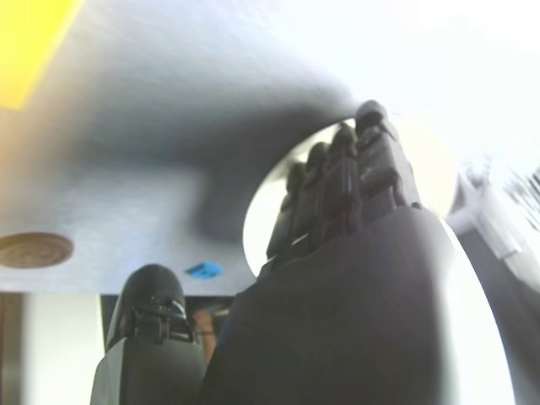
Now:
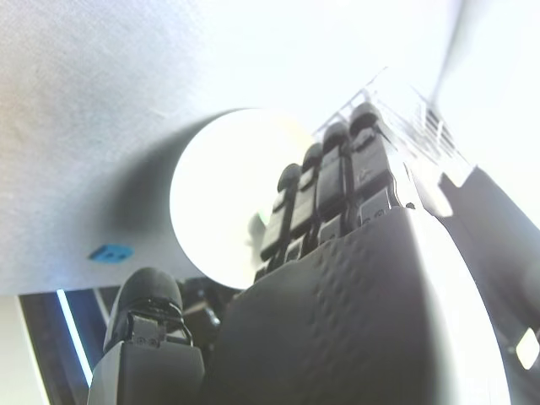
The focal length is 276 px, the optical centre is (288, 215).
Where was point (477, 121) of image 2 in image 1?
out of view
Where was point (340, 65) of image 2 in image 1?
[481, 128]
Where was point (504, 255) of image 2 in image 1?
out of view
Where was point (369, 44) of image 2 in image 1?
[517, 111]
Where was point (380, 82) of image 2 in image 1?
[508, 145]
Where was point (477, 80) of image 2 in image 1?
out of view
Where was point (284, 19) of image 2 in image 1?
[455, 87]
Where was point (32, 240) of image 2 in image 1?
[152, 253]
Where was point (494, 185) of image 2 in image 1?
out of view
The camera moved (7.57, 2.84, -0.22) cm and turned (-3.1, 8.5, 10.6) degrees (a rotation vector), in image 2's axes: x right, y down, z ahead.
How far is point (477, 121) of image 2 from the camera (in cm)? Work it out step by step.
Same point in image 1: out of view, so can't triangulate
Estimated depth: about 47.9 cm
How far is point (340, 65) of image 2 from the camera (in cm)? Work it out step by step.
Same point in image 1: (481, 128)
Lens distortion: small
With the camera's turn undone = (481, 128) rotated by (3.1, -8.5, -10.6) degrees = (410, 91)
Parallax in x = 410 - 340 = 70 px
Pixels from centre = 410 - 288 = 122 px
Depth = (focal length * move right - pixels from centre * move ahead) / parallax = (276 * 7.57 - 122 * (-0.22)) / 70 = (2089.32 - (-26.84)) / 70 = 2116.16 / 70 = 30.2 cm
